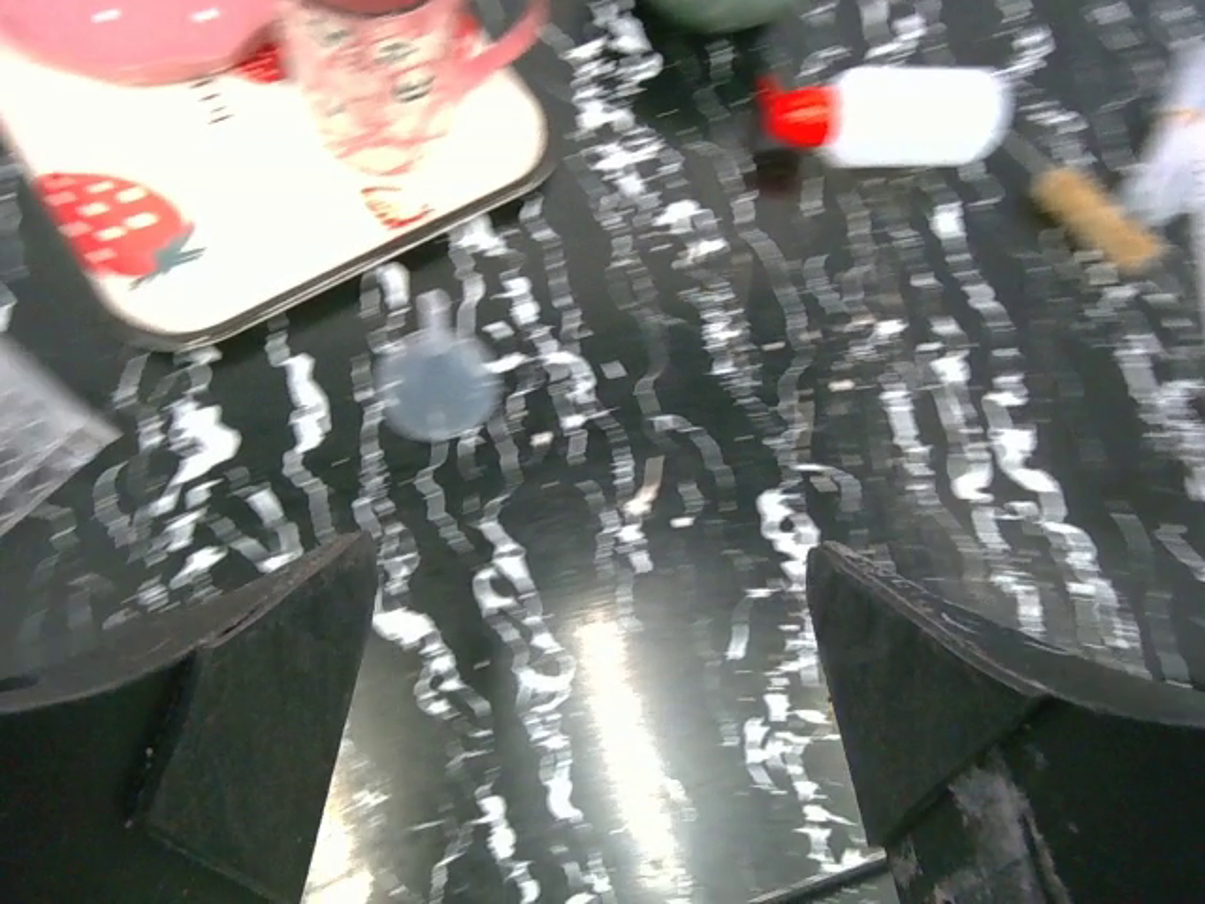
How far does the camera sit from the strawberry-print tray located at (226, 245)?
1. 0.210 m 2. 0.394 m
2.
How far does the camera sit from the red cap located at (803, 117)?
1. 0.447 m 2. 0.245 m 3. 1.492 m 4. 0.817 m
1.
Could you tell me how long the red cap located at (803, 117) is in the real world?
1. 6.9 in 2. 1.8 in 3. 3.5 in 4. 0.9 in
2.
